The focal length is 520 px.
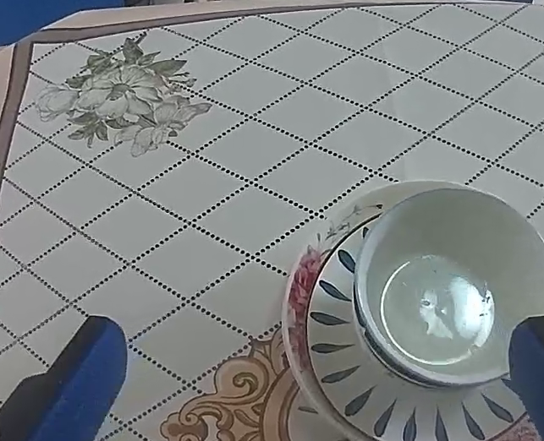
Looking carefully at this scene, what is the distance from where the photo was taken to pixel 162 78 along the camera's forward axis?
1.633 ft

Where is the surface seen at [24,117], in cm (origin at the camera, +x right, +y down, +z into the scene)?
(-26.5, -10.4, 50.1)

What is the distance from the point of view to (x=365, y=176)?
1.410 ft

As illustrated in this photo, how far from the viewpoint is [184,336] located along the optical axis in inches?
15.57

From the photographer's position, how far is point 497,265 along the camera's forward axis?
292 mm

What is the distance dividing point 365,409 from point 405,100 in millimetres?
275

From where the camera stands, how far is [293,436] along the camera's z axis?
35.7 centimetres

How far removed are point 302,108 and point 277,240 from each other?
128 mm

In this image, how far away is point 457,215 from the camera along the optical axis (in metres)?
0.296

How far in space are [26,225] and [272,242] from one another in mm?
234

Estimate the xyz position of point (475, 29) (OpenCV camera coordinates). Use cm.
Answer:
(20.8, -19.5, 48.0)

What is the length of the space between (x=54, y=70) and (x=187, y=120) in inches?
7.25

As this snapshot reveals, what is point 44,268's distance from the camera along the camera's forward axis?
43.2 centimetres

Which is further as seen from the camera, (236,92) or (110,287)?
(236,92)

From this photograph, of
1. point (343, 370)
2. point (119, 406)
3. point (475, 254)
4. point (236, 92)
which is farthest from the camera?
point (236, 92)

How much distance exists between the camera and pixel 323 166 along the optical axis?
439 millimetres

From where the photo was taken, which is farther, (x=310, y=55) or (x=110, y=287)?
(x=310, y=55)

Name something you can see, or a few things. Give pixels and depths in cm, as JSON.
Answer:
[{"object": "diamond-patterned cloth", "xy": [396, 108], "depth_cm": 45.2}]
